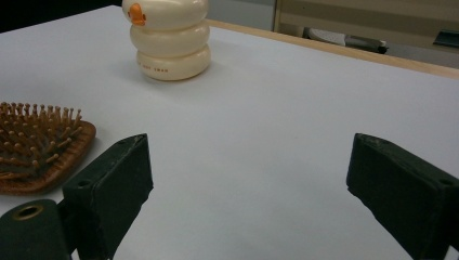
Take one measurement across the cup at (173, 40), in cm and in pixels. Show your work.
Real span ≈ 9.3 cm
Edges: (131, 40), (207, 40)
Span in the image = 207 - 131 = 76 px
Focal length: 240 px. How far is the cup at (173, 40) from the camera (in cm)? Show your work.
Depth = focal length · real span / span in the image = 240 · 9.3 / 76 = 29.4 cm
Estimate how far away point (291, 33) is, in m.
1.64
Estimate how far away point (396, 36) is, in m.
1.17
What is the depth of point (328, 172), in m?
0.20
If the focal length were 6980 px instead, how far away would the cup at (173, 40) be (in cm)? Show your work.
Depth = focal length · real span / span in the image = 6980 · 9.3 / 76 = 854.1 cm
